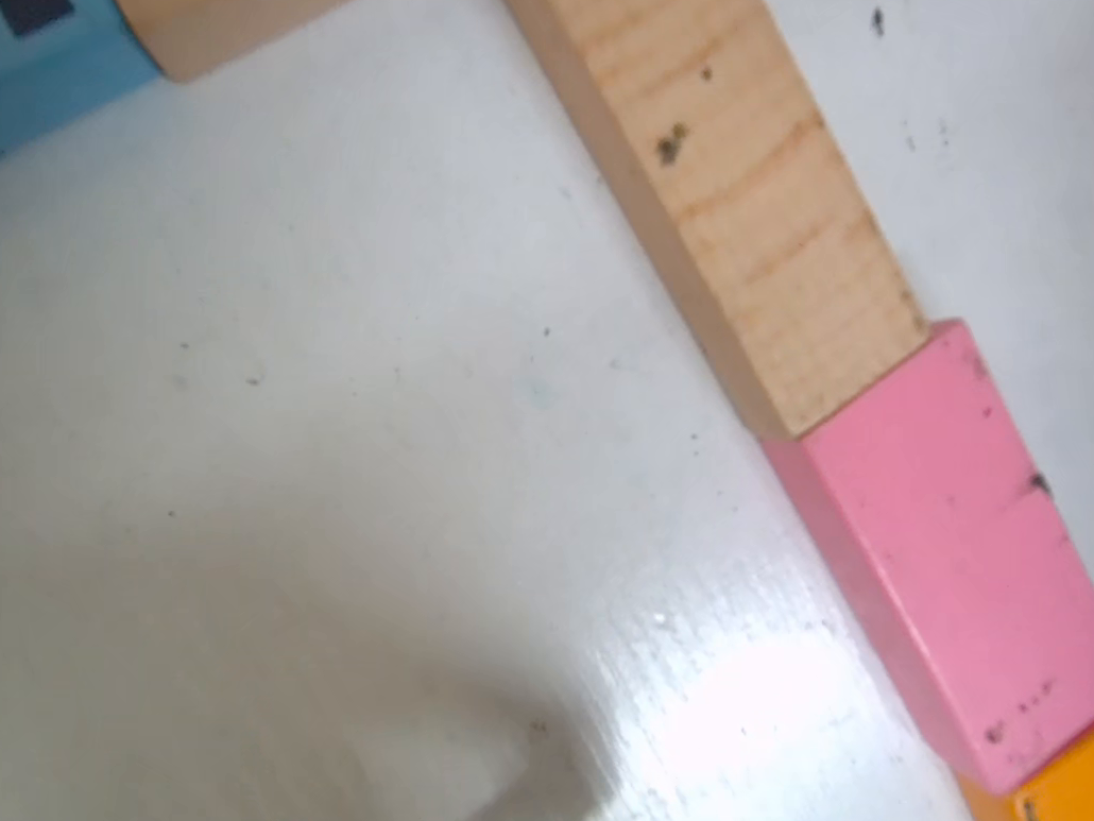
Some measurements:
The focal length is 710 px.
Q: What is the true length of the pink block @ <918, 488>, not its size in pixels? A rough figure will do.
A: 6 cm
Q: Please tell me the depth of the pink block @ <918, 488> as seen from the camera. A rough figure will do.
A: 10 cm
